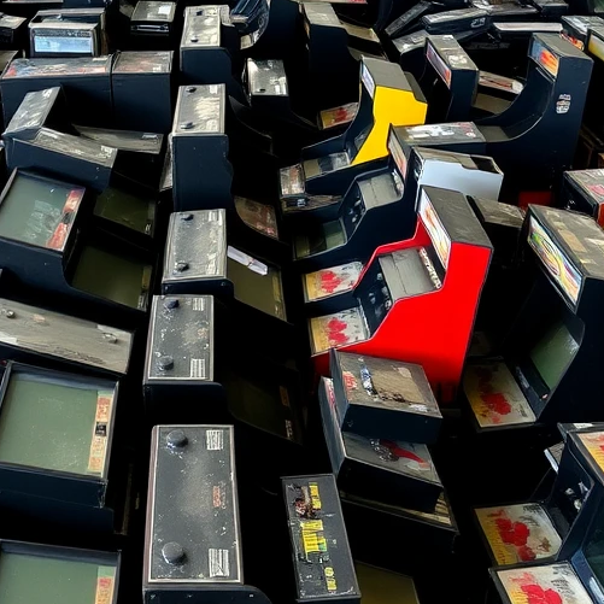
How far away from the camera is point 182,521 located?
2.38 m

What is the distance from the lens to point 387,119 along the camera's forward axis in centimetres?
534

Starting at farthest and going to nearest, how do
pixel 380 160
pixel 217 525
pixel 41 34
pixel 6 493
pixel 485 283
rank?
pixel 41 34
pixel 380 160
pixel 485 283
pixel 6 493
pixel 217 525

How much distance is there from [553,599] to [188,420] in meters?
1.25

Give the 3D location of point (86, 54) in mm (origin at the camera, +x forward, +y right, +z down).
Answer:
(5902, -1354, -1543)

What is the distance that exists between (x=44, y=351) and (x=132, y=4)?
17.3 ft

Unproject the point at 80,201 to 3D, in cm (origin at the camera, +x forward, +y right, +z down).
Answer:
(435, -103, -46)

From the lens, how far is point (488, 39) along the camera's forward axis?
23.4 ft

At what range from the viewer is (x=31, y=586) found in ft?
8.67

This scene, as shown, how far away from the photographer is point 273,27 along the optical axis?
268 inches

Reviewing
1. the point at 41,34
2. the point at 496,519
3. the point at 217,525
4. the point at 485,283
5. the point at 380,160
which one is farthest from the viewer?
the point at 41,34

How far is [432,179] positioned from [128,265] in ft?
4.81

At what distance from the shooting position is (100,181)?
14.9 feet

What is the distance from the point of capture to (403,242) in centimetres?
404

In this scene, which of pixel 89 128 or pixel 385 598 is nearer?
pixel 385 598

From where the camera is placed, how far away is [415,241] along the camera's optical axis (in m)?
4.02

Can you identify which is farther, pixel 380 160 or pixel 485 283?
pixel 380 160

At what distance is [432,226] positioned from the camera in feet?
12.5

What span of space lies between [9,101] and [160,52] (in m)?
1.10

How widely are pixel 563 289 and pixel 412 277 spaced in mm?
555

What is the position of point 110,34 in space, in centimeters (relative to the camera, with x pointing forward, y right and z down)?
(689, -140, -194)

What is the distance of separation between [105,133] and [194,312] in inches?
93.4

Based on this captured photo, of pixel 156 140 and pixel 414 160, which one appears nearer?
pixel 414 160
